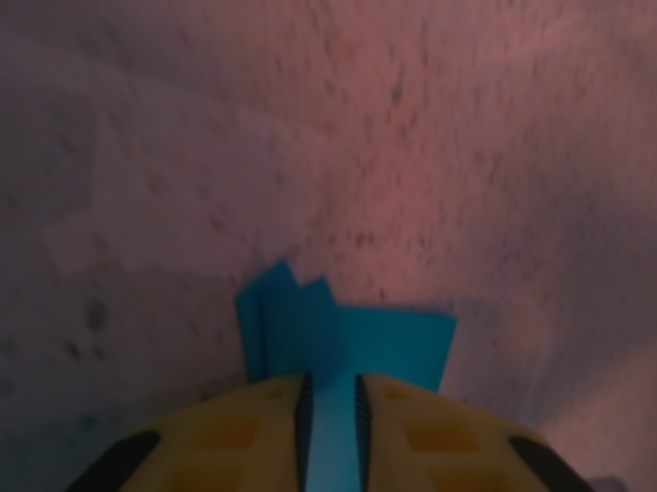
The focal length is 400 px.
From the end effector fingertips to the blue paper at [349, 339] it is 0.017 m.
